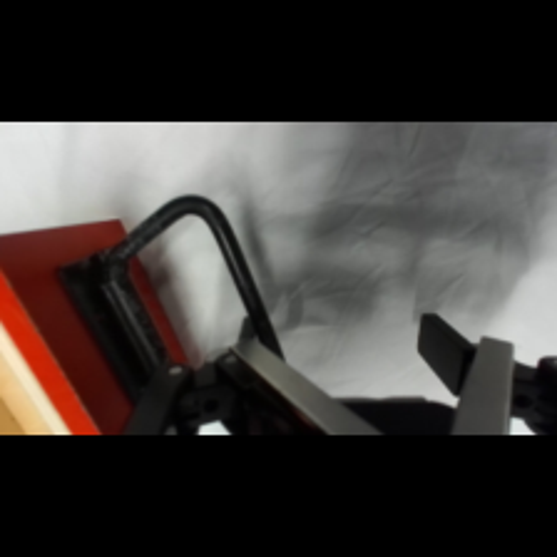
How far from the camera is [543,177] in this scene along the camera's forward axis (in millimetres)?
148

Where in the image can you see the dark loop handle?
(210, 230)

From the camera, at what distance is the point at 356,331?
17.8 centimetres

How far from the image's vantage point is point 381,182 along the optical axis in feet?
0.504

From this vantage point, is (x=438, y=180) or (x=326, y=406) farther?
(x=438, y=180)

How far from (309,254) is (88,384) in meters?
0.117

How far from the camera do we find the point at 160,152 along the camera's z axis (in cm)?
15.7

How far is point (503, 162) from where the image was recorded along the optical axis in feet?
0.483

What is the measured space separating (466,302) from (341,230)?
0.081 m

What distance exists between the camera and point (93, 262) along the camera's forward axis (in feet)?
0.419

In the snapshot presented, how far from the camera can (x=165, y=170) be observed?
159 millimetres

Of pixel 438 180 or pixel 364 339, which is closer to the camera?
pixel 438 180

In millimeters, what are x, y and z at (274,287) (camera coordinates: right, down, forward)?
(-3, 3, 174)

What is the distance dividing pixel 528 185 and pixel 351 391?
14.7cm

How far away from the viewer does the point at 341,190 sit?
15.6 cm

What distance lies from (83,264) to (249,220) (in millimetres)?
81

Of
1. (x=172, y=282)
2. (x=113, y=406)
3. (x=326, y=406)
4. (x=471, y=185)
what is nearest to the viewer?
(x=326, y=406)

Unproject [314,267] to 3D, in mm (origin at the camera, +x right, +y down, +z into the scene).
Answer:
(20, -8, 169)
